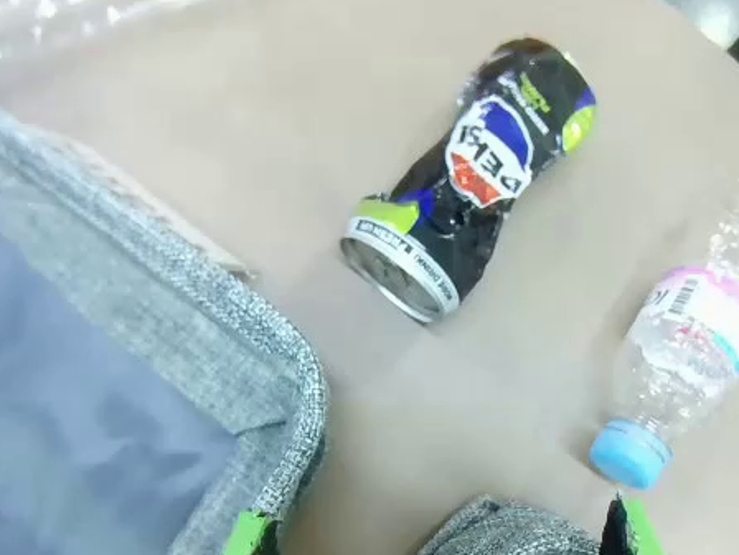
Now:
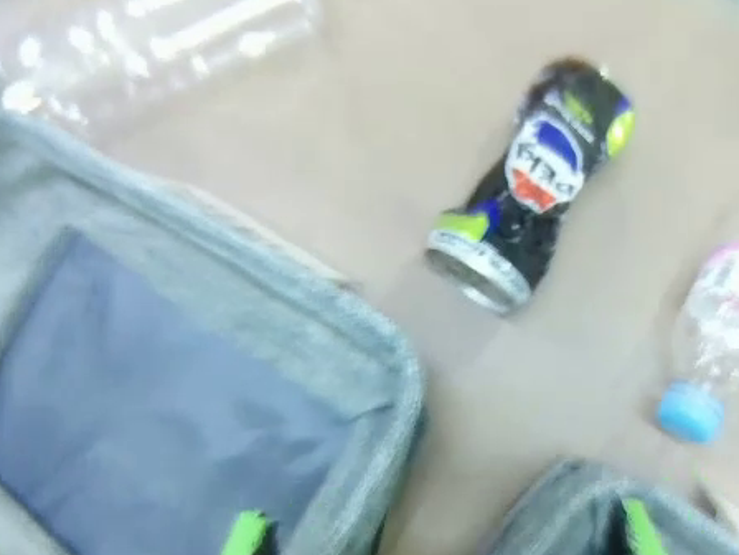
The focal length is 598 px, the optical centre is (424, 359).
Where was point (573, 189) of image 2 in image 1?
[519, 184]
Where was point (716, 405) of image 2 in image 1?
[661, 448]
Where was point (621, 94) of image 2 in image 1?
[584, 84]
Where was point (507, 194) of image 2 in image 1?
[445, 182]
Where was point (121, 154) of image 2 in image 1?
[13, 103]
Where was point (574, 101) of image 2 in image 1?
[531, 85]
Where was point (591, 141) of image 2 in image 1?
[545, 132]
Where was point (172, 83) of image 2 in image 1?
[82, 31]
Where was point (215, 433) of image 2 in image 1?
[79, 437]
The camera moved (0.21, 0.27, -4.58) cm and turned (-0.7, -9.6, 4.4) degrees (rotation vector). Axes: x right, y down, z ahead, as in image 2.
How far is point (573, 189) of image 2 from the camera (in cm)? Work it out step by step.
Match in image 1: (519, 184)
Lens distortion: too large to triangulate
Estimated depth ≈ 28.3 cm
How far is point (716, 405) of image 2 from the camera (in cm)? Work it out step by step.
Match in image 1: (661, 448)
Lens distortion: too large to triangulate
Estimated depth ≈ 26.6 cm
